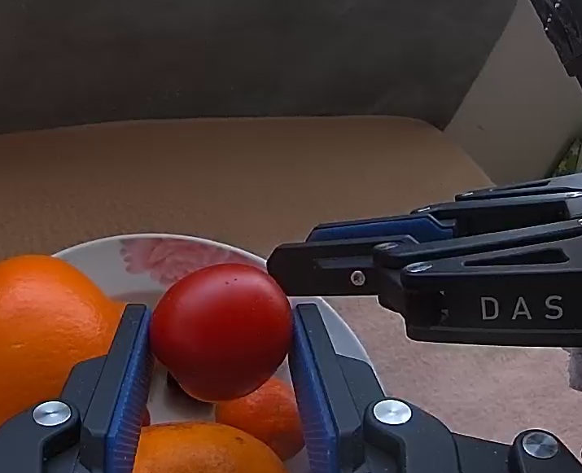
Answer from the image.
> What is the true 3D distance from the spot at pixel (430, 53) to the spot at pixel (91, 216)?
around 31.0 centimeters
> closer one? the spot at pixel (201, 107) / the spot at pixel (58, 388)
the spot at pixel (58, 388)
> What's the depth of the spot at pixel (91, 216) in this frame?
around 26.7 centimeters
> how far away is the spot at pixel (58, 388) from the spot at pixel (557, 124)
around 70.3 centimeters
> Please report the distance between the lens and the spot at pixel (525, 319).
around 10.6 centimeters
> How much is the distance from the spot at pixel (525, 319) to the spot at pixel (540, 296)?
around 0.7 centimeters
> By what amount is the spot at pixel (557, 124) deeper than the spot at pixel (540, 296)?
around 53.0 centimeters
